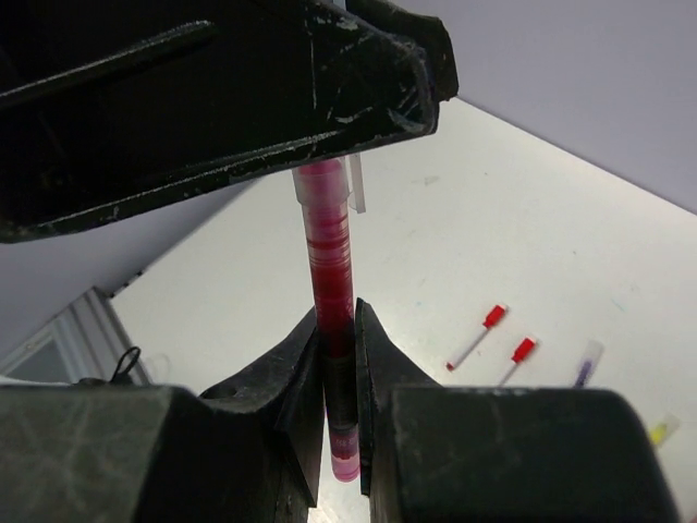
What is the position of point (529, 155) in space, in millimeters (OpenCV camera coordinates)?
(276, -165, 678)

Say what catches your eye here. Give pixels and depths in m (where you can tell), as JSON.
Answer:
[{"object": "clear cap", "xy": [356, 182]}, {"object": "dark red pen", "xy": [330, 262], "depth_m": 0.097}]

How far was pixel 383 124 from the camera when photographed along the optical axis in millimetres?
71

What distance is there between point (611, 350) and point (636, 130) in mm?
289

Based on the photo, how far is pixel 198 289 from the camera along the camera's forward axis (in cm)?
69.6

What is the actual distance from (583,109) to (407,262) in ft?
1.071

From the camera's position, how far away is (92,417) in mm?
33

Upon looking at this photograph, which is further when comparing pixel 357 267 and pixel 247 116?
pixel 357 267

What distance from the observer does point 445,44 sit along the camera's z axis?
0.075 m

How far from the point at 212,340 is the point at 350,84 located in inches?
24.65

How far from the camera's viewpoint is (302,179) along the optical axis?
87 millimetres

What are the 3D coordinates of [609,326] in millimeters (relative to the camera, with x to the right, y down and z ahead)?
(308, 82, 517)

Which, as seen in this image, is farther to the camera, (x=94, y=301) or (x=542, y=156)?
(x=94, y=301)

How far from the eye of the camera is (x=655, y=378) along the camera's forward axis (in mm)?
476

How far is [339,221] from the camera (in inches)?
3.63

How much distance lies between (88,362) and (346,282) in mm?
722

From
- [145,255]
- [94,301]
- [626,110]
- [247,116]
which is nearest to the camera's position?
[247,116]

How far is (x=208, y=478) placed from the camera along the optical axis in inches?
1.49
